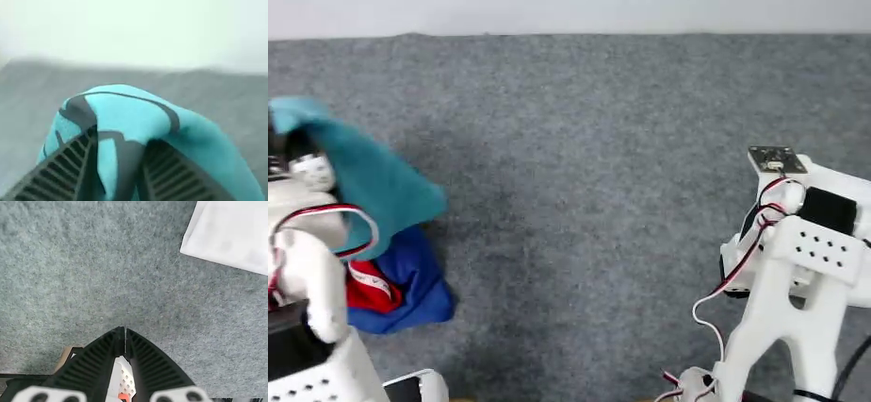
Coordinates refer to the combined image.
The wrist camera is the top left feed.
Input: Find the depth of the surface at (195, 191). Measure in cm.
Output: 9.5 centimeters or so.
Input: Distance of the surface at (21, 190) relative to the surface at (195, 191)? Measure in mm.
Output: Estimated: 47 millimeters.
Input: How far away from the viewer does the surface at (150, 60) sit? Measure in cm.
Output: Estimated at 56.3 centimeters.
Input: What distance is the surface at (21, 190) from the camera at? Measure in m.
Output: Estimated at 0.095 meters.
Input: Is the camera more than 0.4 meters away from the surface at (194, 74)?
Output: yep
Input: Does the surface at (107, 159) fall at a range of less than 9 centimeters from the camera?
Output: nope
